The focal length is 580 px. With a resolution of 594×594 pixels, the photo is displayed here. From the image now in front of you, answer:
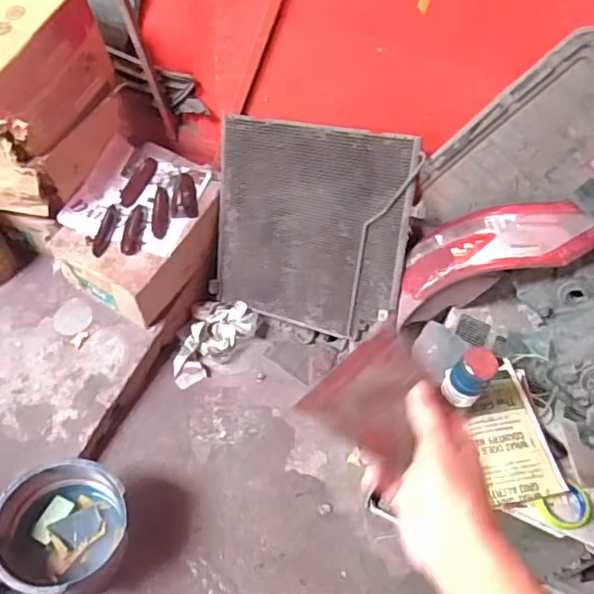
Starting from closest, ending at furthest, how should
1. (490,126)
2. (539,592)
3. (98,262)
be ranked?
1. (539,592)
2. (490,126)
3. (98,262)

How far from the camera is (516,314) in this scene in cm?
132.4

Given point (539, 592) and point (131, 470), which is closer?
point (539, 592)

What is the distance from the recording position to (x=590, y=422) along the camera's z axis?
1.10 metres

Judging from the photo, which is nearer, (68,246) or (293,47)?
(293,47)

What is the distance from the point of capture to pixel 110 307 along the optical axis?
4.948 ft

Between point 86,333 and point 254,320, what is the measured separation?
1.497 feet

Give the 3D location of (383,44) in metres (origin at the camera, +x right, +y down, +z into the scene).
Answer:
(0.174, -0.513, 1.206)

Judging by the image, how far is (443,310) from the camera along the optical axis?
1354mm

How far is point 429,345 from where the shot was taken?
4.175 feet

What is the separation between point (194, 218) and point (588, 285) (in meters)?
0.92

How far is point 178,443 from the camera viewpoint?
58.83 inches

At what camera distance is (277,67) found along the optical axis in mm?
1314

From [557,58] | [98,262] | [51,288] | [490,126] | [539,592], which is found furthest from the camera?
[51,288]

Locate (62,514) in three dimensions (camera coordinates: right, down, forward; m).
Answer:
(-0.516, 0.477, 1.250)

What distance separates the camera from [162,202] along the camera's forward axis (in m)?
1.49

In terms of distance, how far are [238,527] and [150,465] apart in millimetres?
273

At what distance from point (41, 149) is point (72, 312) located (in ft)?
1.50

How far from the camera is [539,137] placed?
3.859ft

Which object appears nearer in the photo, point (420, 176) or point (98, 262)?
point (420, 176)

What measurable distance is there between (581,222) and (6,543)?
4.296 ft

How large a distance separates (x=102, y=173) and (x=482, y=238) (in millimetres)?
932

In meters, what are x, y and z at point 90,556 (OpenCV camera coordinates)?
(-0.448, 0.563, 1.235)
